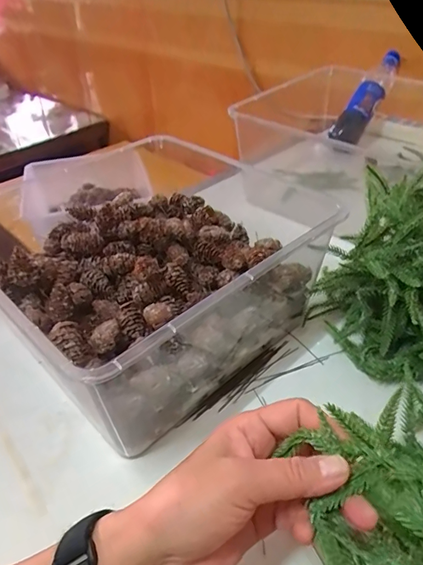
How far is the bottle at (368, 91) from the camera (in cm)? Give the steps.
Endpoints: (398, 52), (340, 141)
Physical size ≈ 21.3 cm
Size in pixels = √((398 - 340)² + (141 - 52)²) = 106 px
Focal length ≈ 430 px
Depth = focal length · physical size / size in pixels = 430 · 21.3 / 106 = 86.4 cm
